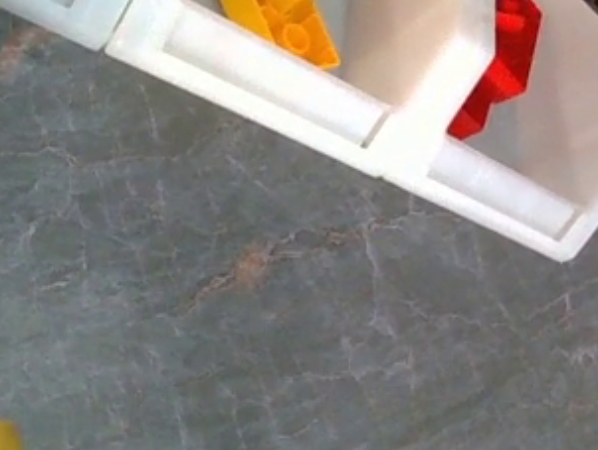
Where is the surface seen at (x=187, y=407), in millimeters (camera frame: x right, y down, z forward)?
(-37, 61, 276)

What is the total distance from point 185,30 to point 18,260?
0.091 metres

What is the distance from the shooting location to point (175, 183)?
0.297m

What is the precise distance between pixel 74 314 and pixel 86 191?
0.139 feet

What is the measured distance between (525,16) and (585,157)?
77mm

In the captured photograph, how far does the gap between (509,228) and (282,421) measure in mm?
134

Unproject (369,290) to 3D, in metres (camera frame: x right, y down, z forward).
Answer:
(0.031, 0.028, 0.336)

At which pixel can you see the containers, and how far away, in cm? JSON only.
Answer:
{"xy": [343, 117], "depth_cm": 29.6}

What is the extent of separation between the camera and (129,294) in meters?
0.276

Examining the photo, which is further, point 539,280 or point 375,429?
point 539,280

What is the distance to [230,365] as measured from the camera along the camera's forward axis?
11.40 inches

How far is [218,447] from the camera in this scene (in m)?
0.278

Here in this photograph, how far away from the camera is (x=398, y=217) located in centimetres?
35.8

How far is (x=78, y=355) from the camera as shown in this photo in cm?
26.0

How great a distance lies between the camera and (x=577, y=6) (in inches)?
16.12

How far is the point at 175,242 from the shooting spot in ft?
0.953

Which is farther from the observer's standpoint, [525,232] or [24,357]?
[525,232]

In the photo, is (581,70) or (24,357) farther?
(581,70)
